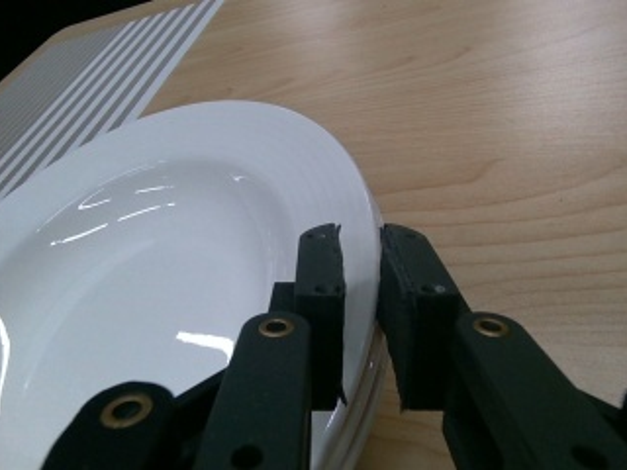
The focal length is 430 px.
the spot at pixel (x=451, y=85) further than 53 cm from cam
Nope
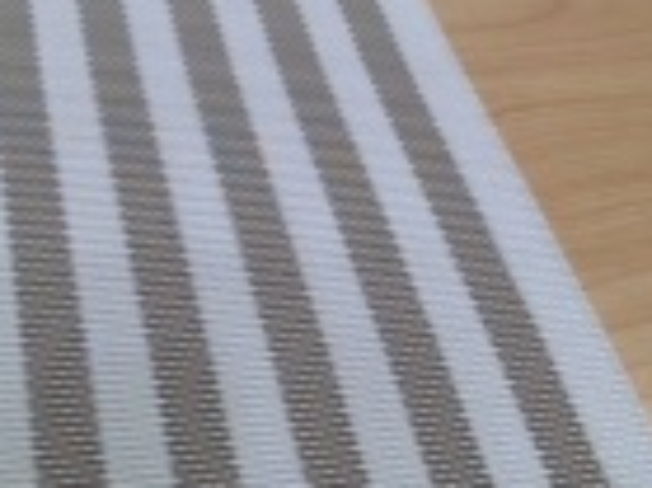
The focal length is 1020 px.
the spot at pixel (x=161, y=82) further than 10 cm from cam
Yep
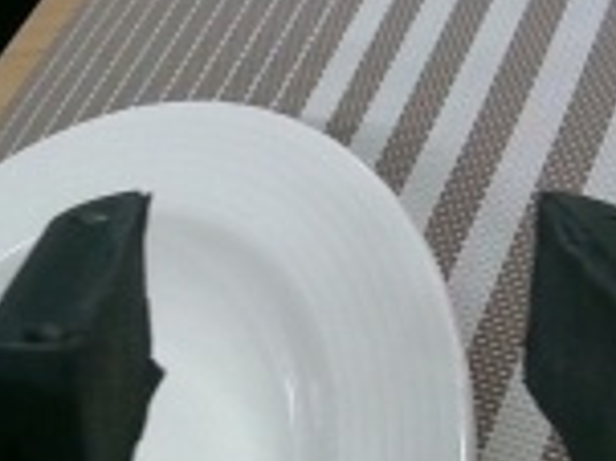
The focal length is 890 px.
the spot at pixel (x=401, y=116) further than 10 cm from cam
Yep
